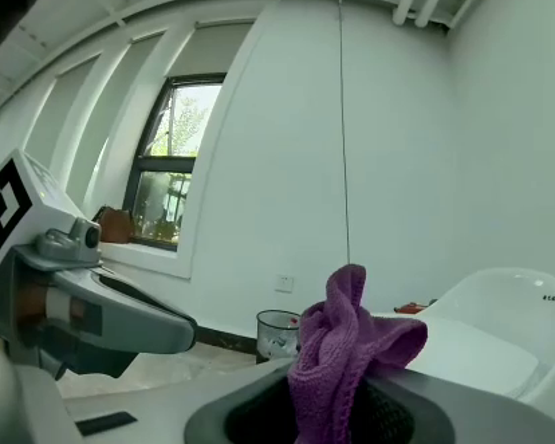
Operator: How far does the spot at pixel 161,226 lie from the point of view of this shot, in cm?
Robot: Approx. 153.3cm.
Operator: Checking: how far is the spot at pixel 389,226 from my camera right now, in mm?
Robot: Approx. 945mm.
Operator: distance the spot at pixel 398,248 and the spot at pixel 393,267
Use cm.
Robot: Approx. 10.4cm.
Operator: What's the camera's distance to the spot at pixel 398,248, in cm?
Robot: Approx. 91.7cm.
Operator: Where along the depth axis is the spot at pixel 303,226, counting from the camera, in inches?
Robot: Approx. 40.1in.
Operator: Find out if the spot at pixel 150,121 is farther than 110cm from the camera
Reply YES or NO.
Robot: YES.
